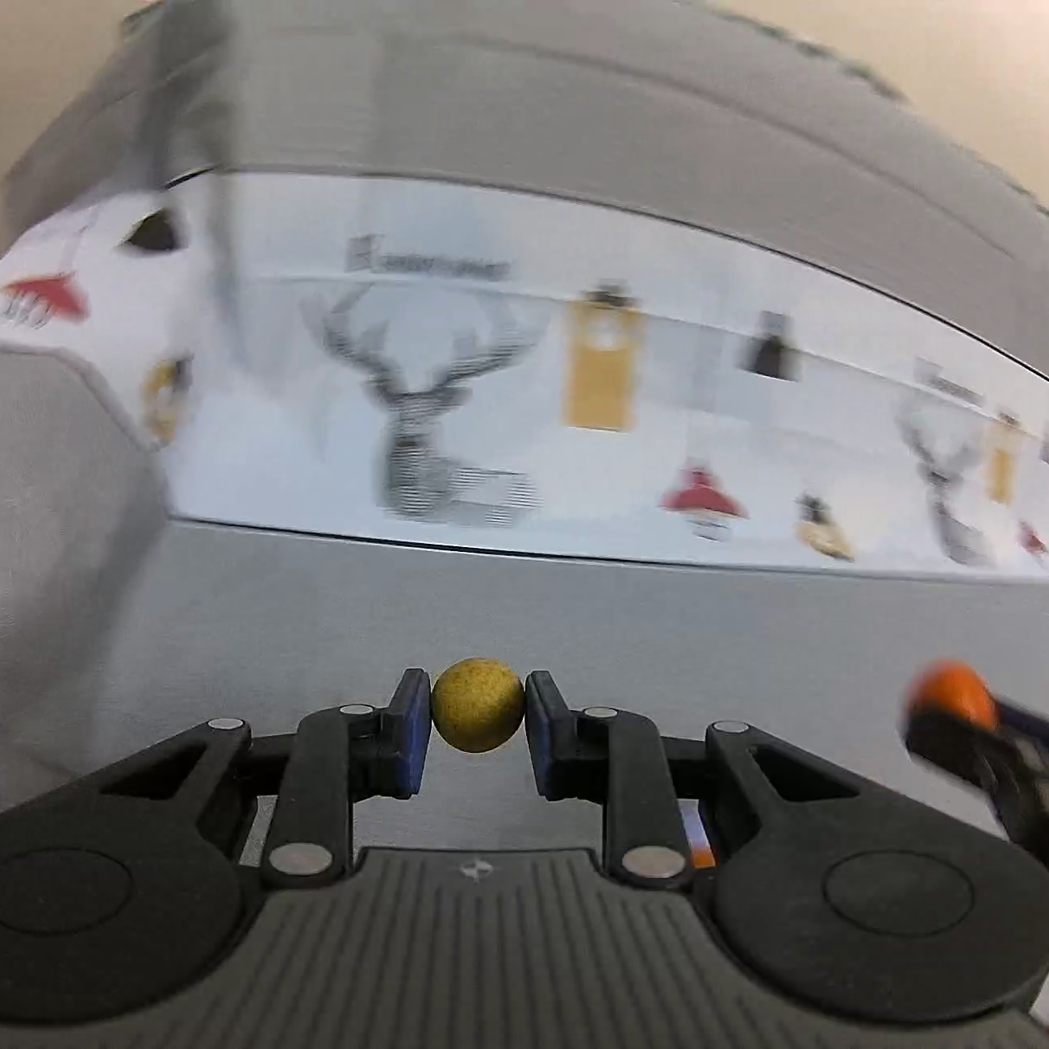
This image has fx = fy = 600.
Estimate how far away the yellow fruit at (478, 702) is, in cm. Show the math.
Physical span ≈ 2.2 cm
Edge pixels: (478, 658), (478, 753)
Span in the image = 753 − 658 = 95 px
Distance from the camera = focal length × physical span ÷ span in the image = 600 × 2.2 ÷ 95 = 13.9 cm
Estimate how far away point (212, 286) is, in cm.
41.7
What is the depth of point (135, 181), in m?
0.414
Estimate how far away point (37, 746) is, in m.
0.217
